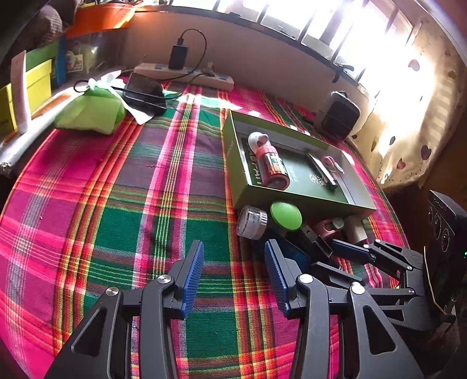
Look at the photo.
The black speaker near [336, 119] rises 4.8 inches from the table.
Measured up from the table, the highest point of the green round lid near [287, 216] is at 1.3 inches.
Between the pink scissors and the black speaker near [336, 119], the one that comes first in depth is the pink scissors.
